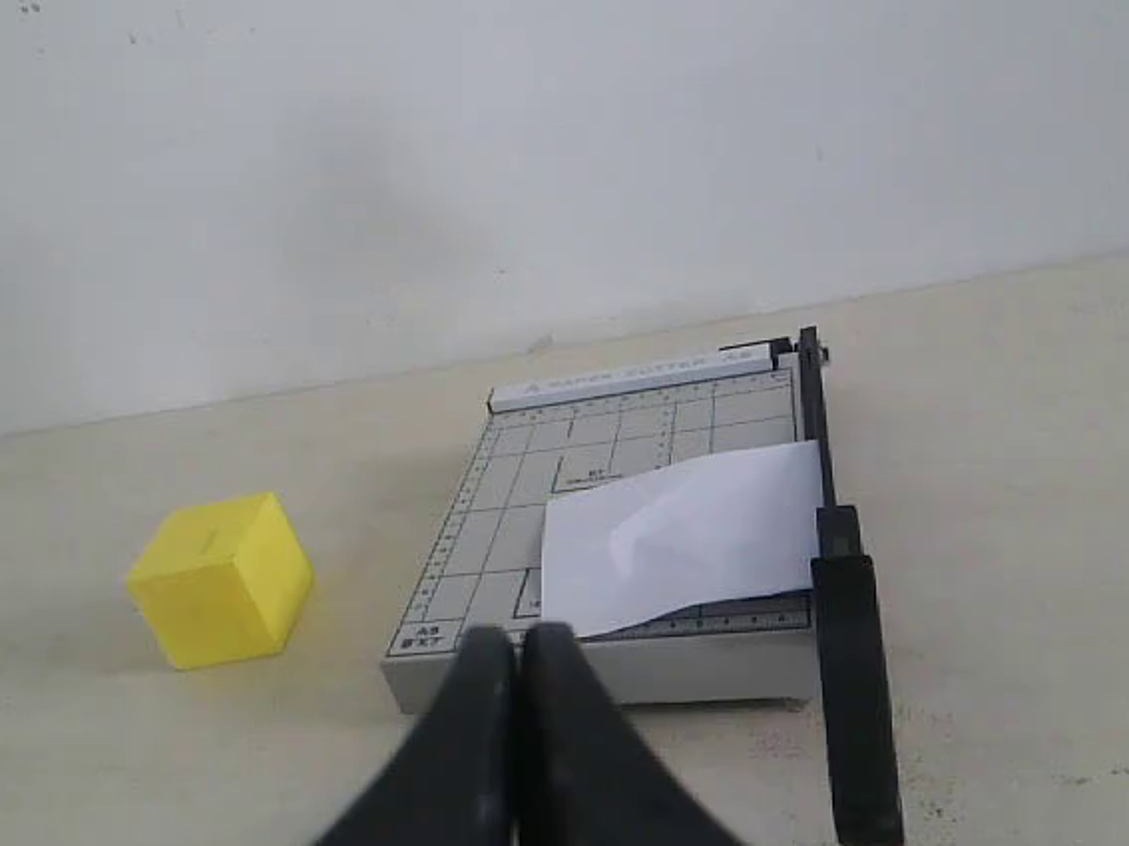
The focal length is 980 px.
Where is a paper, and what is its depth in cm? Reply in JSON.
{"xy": [709, 528], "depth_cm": 41.5}
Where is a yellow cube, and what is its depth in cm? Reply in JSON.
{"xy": [222, 578], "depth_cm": 47.7}
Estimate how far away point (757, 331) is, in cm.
66.3
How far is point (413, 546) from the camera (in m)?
0.553
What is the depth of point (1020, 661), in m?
0.366
